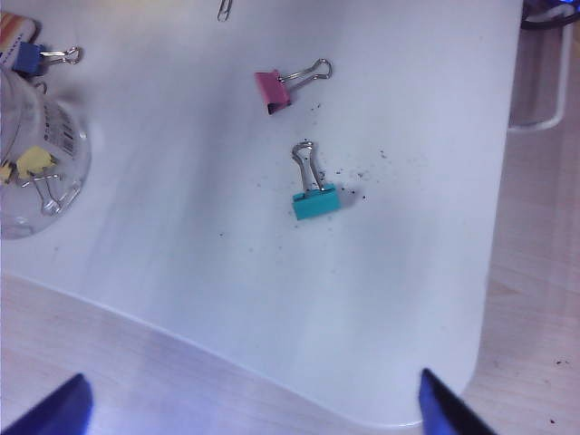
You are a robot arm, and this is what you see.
1. Which is farther from the tips of the gripper's fingers, the yellow clip located at (37, 159) or the blue clip located at (33, 58)?
The blue clip.
2. Sideways direction to move the gripper away from the teal clip located at (313, 203)?
Left.
3. Image-space vertical direction needed to move the yellow clip located at (37, 159) onto the pink clip located at (275, 92): up or down?
Up.
4. Taking the blue clip located at (33, 58) as the reference point, is the pink clip located at (275, 92) to the right or to the left in the picture?
Right.
5. To bring the pink clip located at (275, 92) over to the teal clip located at (313, 203), does the robot need to move it down or up in the image?
Down.
6. Would the gripper's fingertips be short of the teal clip located at (313, 203) after a 6 cm push forward?
Yes.
